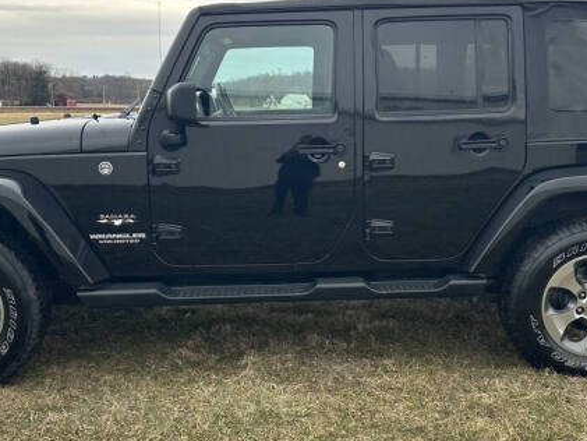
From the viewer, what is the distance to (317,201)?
148 inches

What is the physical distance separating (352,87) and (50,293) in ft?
6.33

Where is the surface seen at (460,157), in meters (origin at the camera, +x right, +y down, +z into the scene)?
(0.86, -0.33, 3.71)

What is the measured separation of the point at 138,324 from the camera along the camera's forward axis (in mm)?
4762

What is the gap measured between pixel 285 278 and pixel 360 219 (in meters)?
0.53

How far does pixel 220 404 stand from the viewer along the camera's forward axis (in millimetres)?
3484

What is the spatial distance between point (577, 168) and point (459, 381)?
1.26m

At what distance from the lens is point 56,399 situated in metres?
3.61

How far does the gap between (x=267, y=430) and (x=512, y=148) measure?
73.2 inches

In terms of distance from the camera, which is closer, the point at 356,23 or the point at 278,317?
the point at 356,23

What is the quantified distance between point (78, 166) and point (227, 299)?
1.00 m

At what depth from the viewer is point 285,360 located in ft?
13.3

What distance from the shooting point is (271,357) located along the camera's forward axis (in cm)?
411

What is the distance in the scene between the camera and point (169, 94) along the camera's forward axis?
11.7 feet

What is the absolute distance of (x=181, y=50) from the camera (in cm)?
377

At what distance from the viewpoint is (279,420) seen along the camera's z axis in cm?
331

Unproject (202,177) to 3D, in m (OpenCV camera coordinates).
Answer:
(-0.46, -0.21, 3.74)

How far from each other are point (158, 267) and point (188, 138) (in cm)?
70

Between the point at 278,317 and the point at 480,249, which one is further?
the point at 278,317

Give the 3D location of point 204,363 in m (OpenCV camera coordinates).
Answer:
(-0.49, 0.79, 4.05)

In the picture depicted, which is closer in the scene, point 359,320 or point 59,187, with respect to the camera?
point 59,187
